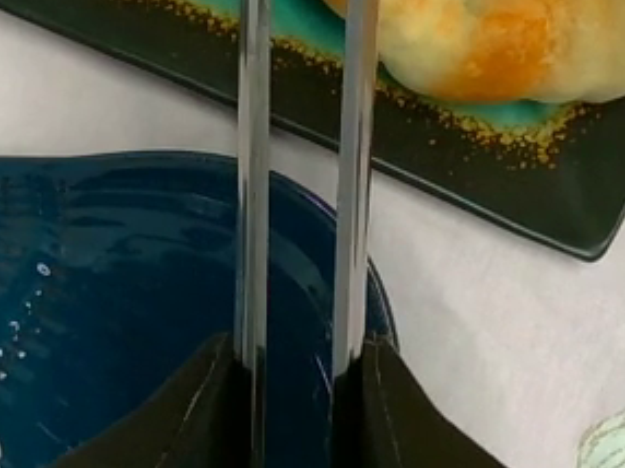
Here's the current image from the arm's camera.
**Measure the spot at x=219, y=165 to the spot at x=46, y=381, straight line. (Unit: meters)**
0.078 meters

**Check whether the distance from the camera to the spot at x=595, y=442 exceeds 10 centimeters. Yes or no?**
yes

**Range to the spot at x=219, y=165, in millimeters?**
230 millimeters

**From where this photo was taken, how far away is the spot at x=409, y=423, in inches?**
4.0 inches

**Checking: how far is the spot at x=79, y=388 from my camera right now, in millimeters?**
240 millimeters

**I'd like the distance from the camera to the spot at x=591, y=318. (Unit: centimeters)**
24.6 centimeters

